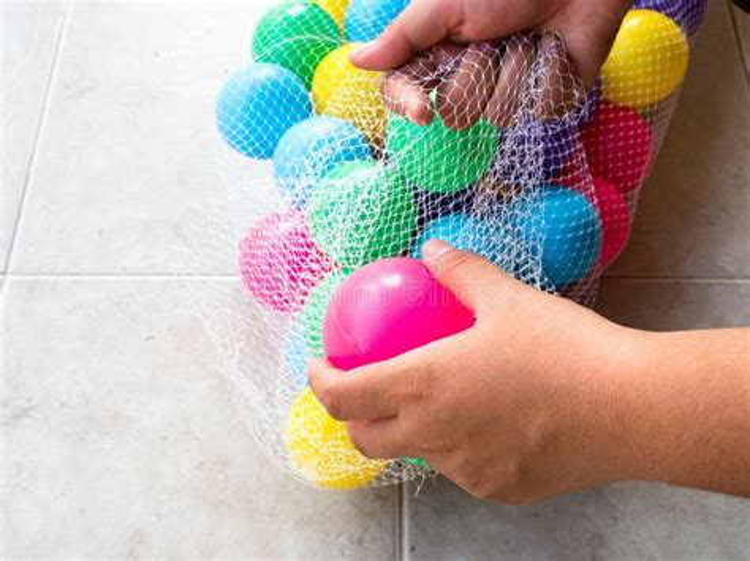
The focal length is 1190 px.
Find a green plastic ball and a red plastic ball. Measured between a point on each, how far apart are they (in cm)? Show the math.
Green plastic ball: pixel (363, 214), depth: about 64.2 cm
Red plastic ball: pixel (617, 146), depth: about 70.2 cm
Gap across the image: about 15.6 cm
Depth gap = 70.2 - 64.2 = 6.0 cm
Straight-line distance = sqrt(gap across the image^2 + depth gap^2) = sqrt(15.6^2 + 6.0^2) = 16.7 cm
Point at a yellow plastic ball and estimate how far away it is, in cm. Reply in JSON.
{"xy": [325, 448], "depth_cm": 64.0}
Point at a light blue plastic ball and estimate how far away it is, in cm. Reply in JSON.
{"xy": [564, 233], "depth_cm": 65.2}
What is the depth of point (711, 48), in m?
0.868
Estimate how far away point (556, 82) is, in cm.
64.3
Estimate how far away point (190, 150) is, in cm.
83.8
